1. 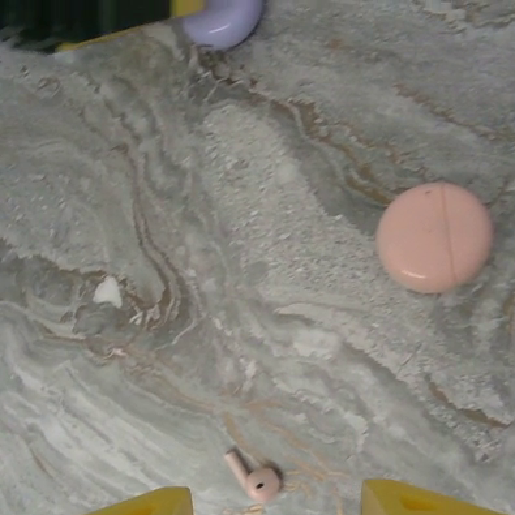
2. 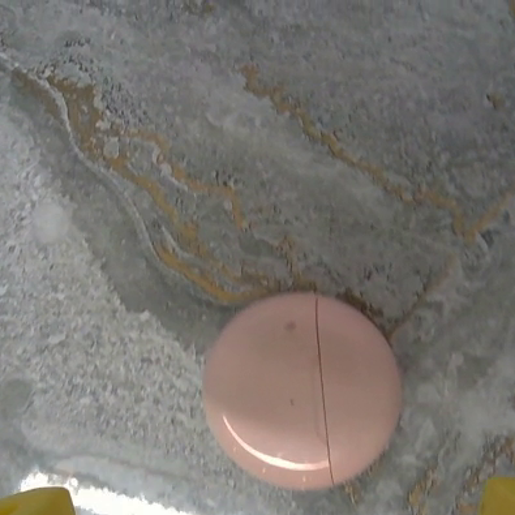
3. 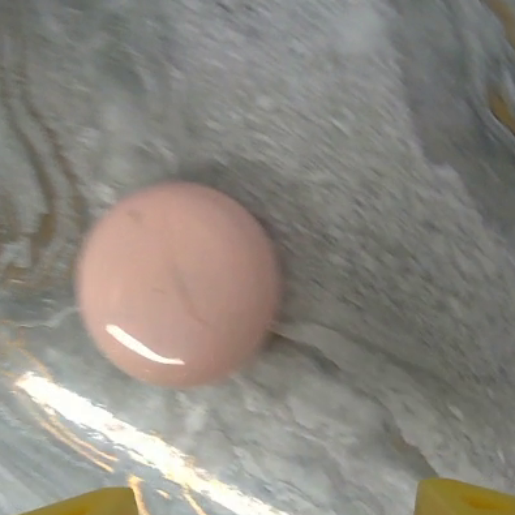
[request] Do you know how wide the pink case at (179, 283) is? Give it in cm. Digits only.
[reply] 4.8
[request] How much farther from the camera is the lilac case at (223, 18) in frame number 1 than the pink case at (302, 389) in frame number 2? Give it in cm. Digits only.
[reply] 15.9
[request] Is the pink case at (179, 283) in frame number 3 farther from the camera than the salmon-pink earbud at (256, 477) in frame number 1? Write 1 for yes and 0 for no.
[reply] 0
